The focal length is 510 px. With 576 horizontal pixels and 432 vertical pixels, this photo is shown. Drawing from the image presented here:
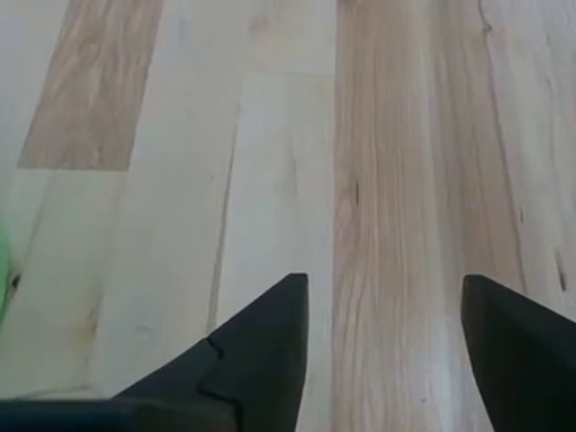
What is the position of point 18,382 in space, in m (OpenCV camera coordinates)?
(-0.094, 0.058, 0.187)

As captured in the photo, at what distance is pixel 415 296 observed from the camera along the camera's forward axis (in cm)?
19.5

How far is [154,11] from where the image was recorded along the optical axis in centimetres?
25.7

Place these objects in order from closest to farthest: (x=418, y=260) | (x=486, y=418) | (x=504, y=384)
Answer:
(x=504, y=384) < (x=486, y=418) < (x=418, y=260)

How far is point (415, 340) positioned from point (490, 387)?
10.1cm

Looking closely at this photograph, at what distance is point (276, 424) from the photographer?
0.078 metres

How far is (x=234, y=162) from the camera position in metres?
0.221

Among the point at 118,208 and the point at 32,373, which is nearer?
the point at 32,373

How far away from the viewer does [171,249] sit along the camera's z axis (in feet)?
0.675

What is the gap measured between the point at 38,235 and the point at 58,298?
0.028 metres

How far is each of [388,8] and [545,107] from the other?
9.3cm

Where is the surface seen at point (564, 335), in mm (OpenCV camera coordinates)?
(41, 18, 72)

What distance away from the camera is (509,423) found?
0.082m

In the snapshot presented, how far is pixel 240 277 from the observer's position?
0.200 meters

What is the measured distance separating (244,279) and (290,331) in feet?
0.381

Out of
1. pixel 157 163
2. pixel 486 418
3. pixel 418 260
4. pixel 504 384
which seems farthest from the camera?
pixel 157 163

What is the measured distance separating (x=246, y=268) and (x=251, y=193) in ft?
0.108

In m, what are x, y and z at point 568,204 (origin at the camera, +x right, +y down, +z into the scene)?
(0.122, -0.005, 0.208)

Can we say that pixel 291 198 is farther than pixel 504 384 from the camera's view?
Yes

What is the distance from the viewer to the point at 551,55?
0.241 m

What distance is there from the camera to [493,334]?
86 millimetres

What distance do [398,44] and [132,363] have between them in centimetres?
18.5

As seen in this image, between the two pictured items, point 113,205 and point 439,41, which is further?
point 439,41
